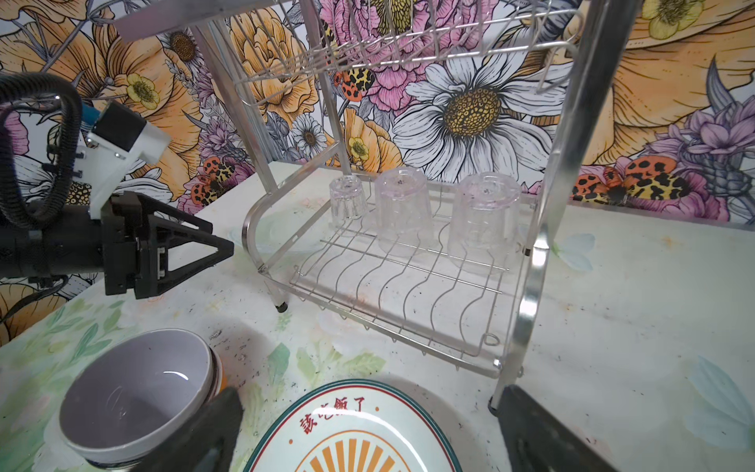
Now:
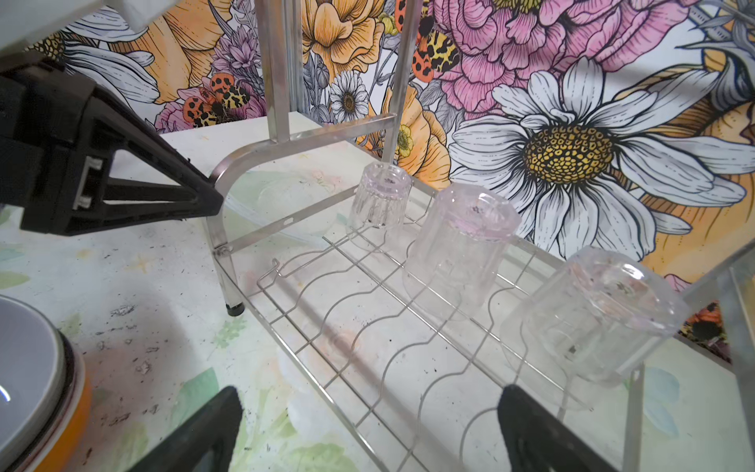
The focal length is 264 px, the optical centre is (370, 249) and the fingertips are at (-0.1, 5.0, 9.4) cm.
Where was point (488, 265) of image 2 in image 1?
[422, 212]
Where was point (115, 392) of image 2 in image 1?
[232, 374]
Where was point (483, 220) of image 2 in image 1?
[405, 186]
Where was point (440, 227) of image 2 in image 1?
[382, 202]
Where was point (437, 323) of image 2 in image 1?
[405, 261]
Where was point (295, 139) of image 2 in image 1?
[282, 186]
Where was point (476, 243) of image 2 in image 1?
[408, 202]
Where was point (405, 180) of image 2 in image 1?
[357, 181]
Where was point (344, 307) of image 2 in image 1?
[345, 276]
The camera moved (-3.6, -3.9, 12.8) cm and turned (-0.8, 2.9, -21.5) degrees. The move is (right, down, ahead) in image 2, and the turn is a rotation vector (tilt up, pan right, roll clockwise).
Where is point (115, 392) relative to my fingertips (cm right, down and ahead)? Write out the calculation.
In image 1: (232, 374)
Lens distortion: small
Corrected for the turn = (232, 374) rotated by (0.8, -2.9, 21.5) degrees = (178, 310)
Shift in y = 310 - 392 = -82 px
Pixels from centre = 310 - 249 = 61 px
Depth = (focal length * move down - pixels from centre * move ahead) / shift = (264 * (-3.9) - 61 * 12.8) / (-82) = (-1029.6 - 780.8) / (-82) = -1810.4 / (-82) = 22.1 cm
Right of the camera ~ -21.4 cm
Down from the camera ~ 11.1 cm
Offset = (right, down, depth) - fingertips = (-21.4, 11.1, 22.1) - (-0.1, 5.0, 9.4) = (-21.3, 6.1, 12.7) cm
Between the fingers? no
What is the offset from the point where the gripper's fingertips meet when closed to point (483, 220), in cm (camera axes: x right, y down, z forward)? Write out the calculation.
In image 1: (405, 186)
Lens distortion: small
Corrected for the turn = (405, 186) rotated by (0.8, -2.9, 21.5) degrees = (413, 197)
Shift in x = 413 - 483 = -70 px
Pixels from centre = 413 - 370 = 43 px
Depth = (focal length * move right - pixels from centre * move ahead) / shift = (264 * (-3.6) - 43 * 12.8) / (-70) = (-950.4 - 550.4) / (-70) = -1500.8 / (-70) = 21.4 cm
Right of the camera ~ 9.2 cm
Down from the camera ~ -2.2 cm
Offset = (right, down, depth) - fingertips = (9.2, -2.2, 21.4) - (-0.1, 5.0, 9.4) = (9.3, -7.2, 12.0) cm
Between the fingers? no
